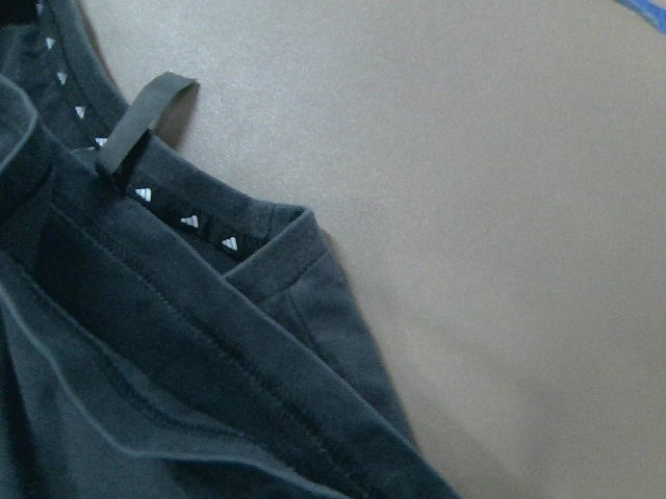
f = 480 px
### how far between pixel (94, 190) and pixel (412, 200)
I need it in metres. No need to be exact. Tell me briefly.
They're about 0.12 m apart.

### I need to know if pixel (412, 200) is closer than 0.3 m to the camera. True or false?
true

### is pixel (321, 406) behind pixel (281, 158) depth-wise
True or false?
false

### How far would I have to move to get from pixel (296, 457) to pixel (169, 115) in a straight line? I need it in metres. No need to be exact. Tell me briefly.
0.14 m

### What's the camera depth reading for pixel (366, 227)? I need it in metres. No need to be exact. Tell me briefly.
The camera is 0.18 m from pixel (366, 227).

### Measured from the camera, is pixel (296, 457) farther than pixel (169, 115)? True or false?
false

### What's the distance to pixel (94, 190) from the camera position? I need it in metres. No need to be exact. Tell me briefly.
Close to 0.18 m.

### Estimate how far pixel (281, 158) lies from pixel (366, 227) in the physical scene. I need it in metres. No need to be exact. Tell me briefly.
Just about 0.04 m.

